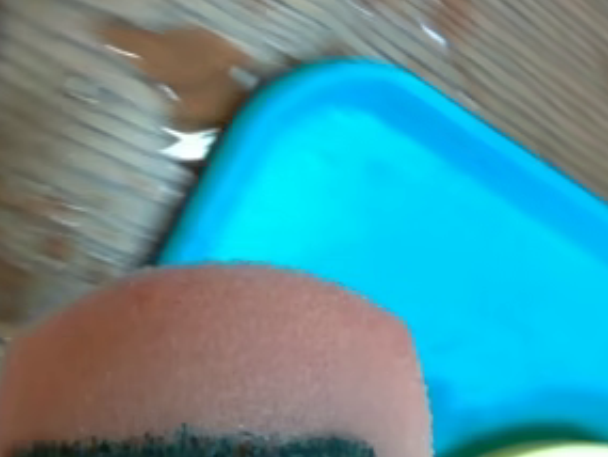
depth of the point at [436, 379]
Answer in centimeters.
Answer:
29.2 cm.
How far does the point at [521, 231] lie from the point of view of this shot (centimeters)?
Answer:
29.2 cm.
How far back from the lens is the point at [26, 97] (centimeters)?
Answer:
21.9 cm.
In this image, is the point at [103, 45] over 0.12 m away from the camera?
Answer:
Yes.
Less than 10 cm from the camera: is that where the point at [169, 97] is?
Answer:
No.
